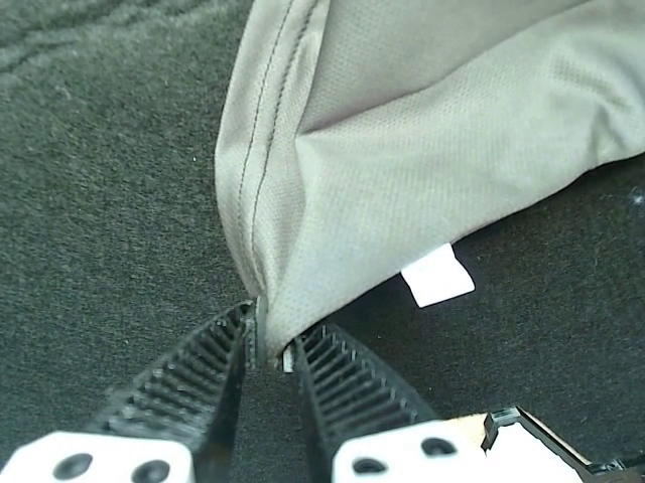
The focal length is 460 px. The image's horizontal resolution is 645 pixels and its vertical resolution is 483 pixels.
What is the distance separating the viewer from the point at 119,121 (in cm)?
16.7

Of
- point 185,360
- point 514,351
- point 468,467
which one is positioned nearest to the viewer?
point 468,467

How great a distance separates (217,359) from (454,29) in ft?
0.405

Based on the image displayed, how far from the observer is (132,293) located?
19.0cm

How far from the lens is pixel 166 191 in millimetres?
175

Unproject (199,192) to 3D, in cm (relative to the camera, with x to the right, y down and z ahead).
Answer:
(-4.3, -1.6, 17.5)

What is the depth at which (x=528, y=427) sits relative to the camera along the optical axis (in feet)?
0.684

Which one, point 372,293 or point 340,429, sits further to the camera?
point 372,293

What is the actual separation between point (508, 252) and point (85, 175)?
16.6cm

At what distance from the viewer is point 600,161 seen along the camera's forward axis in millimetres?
159

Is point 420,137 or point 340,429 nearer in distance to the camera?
point 340,429

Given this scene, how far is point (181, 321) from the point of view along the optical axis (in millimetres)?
194

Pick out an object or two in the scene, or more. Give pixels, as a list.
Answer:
- grey mesh-knit shirt (422, 151)

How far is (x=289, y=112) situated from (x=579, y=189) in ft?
0.371

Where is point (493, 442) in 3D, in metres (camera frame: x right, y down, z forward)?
(0.083, 0.095, 0.211)

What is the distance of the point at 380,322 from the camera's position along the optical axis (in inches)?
7.67

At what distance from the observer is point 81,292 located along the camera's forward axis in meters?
0.190

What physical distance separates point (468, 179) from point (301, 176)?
0.055 m
